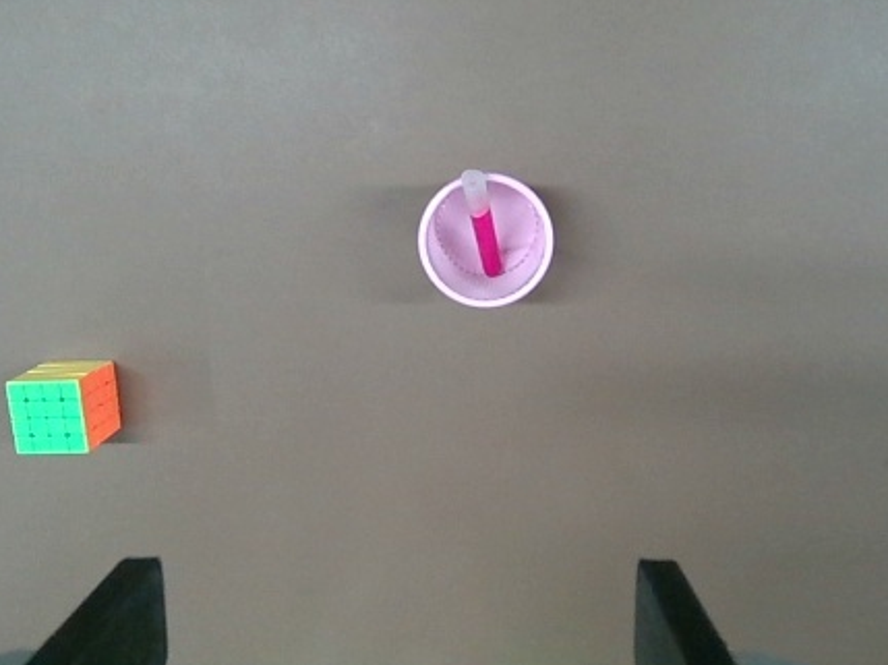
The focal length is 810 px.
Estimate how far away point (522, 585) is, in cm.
68.8
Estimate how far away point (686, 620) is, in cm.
12.5
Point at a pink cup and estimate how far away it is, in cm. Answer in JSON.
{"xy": [448, 245], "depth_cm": 61.6}
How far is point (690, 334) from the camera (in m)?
0.638
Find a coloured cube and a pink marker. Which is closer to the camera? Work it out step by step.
Coloured cube: pixel (65, 400), depth ≈ 61.4 cm
Pink marker: pixel (475, 183), depth ≈ 52.8 cm
Comparison: 52.8 < 61.4
Closer: pink marker
